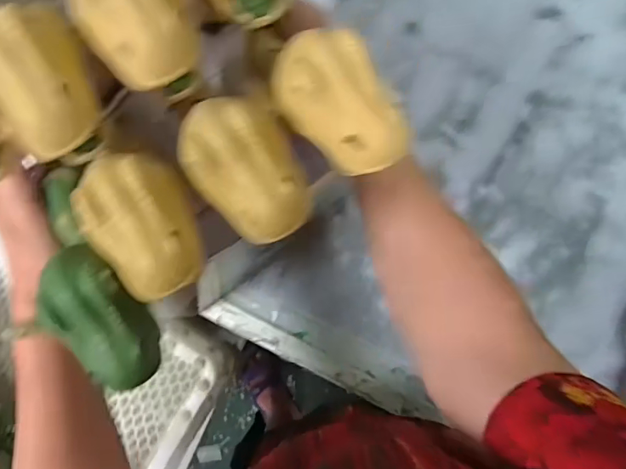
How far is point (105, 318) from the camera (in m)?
0.217
